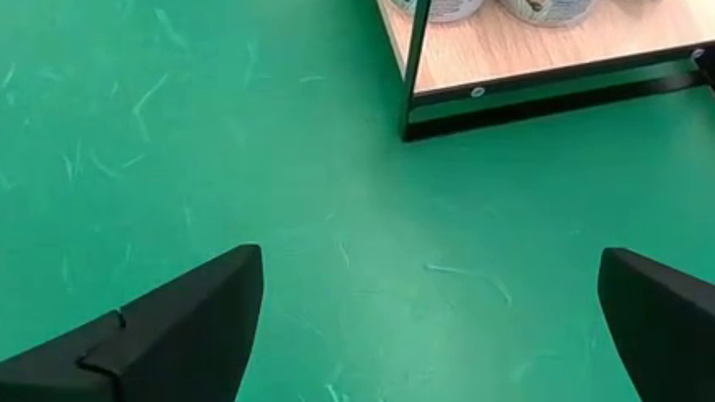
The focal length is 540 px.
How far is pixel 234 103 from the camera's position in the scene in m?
0.312

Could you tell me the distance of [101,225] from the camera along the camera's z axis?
28.0cm

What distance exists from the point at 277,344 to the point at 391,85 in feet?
0.528

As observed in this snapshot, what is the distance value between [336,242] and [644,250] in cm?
16.3

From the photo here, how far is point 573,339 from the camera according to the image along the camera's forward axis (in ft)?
0.851

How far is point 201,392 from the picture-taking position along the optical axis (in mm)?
82

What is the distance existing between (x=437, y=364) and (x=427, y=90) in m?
0.132

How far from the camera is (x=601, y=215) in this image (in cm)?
28.7

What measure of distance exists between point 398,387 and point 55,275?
174 millimetres

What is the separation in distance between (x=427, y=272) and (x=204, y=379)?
19.9 centimetres

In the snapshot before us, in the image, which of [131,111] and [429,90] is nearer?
[429,90]

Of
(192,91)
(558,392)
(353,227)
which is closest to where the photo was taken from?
(558,392)

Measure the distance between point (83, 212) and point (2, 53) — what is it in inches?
4.86

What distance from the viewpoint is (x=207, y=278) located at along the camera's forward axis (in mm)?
89

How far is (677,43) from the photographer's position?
27.7 centimetres

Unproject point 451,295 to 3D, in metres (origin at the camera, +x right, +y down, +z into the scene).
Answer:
(0.047, 0.047, 0.267)

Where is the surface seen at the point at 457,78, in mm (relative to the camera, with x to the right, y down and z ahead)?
(50, -61, 265)

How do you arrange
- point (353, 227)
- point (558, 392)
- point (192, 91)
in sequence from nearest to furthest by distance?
point (558, 392), point (353, 227), point (192, 91)

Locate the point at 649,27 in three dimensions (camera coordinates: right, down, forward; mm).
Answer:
(160, -95, 282)

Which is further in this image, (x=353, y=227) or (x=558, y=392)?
(x=353, y=227)

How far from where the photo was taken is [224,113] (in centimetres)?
30.9

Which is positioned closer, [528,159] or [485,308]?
[485,308]

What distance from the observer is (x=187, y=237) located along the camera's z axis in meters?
0.278
